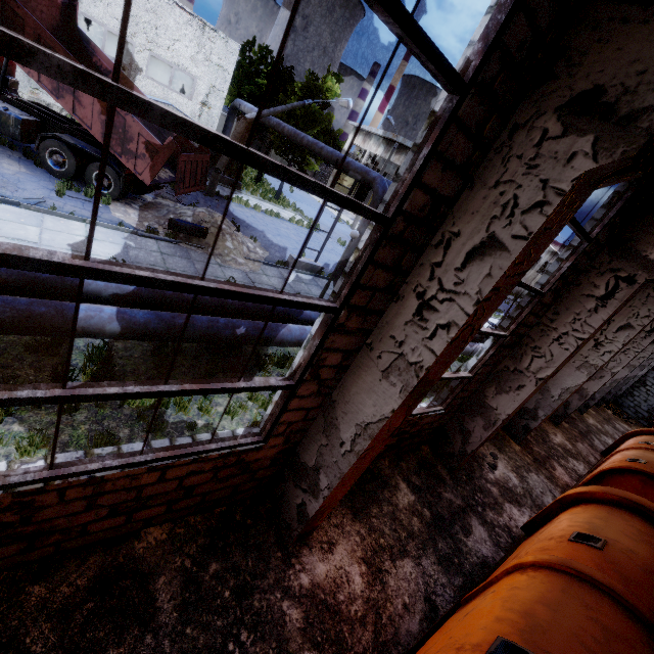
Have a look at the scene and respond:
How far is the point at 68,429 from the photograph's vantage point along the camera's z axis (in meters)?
4.97

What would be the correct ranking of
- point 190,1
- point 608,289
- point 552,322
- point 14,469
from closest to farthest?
point 14,469 → point 608,289 → point 552,322 → point 190,1

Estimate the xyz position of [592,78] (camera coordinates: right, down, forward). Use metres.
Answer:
(1.96, -1.84, 2.42)

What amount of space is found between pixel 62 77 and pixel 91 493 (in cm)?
333

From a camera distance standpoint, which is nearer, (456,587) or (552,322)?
(456,587)

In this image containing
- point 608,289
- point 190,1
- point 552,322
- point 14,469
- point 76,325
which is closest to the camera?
point 14,469

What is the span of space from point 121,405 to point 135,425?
44 cm

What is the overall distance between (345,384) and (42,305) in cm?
480

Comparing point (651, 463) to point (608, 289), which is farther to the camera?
point (651, 463)

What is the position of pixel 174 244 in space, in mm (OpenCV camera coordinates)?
(-5530, -2977, 11836)

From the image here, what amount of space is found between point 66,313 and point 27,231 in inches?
212

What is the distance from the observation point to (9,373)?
5.25 meters

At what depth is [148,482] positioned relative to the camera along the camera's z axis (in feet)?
11.3

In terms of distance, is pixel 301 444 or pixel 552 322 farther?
pixel 552 322

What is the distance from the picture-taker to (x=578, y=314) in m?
6.10

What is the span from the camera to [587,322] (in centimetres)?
600

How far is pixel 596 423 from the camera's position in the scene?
1677 centimetres

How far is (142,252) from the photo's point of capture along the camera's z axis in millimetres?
10312

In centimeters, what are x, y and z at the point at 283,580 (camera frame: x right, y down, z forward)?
(-57, 333, 429)

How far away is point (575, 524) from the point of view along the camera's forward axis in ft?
17.8

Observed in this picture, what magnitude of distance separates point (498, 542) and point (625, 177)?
704cm

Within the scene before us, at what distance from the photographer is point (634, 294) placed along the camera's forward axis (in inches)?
226

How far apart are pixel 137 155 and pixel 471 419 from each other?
13114 mm
